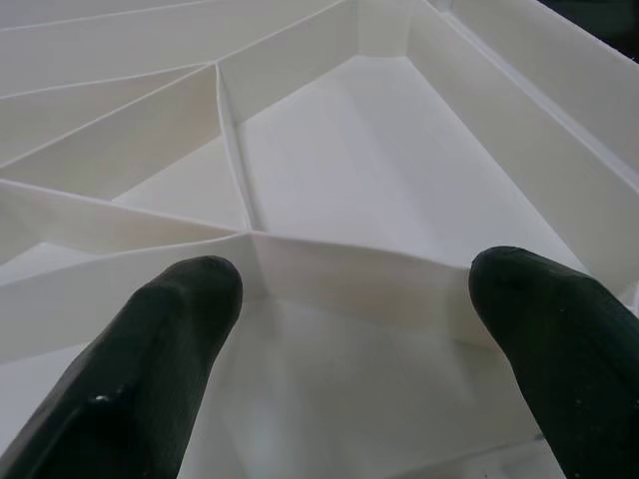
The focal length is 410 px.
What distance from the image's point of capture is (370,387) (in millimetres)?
110

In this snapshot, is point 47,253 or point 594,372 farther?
point 47,253

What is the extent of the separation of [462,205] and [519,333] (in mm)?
78

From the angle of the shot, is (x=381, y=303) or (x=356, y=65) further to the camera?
(x=356, y=65)

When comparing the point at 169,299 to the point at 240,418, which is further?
the point at 240,418

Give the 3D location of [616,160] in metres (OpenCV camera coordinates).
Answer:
(0.099, -0.027, 0.134)

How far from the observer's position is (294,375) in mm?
114

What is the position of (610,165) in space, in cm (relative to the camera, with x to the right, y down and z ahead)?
(9.9, -2.6, 13.7)

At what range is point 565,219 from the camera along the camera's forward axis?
5.33 inches

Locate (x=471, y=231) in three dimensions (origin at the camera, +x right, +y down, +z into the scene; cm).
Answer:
(5.3, -0.3, 14.3)

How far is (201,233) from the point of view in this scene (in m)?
0.127

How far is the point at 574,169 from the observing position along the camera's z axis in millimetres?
134

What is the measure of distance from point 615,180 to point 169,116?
0.551ft

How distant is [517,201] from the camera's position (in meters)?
0.150

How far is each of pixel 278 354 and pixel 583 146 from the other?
12.1 centimetres

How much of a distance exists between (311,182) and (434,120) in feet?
0.224

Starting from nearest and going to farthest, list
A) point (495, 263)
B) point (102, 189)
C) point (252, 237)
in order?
point (495, 263) < point (252, 237) < point (102, 189)

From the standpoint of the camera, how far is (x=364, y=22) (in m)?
0.216

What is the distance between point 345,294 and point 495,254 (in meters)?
0.045

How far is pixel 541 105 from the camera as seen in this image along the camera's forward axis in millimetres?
146

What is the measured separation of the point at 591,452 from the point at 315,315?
77 millimetres

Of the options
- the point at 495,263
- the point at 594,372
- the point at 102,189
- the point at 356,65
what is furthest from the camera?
the point at 356,65

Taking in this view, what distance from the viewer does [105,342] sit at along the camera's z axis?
2.37 inches
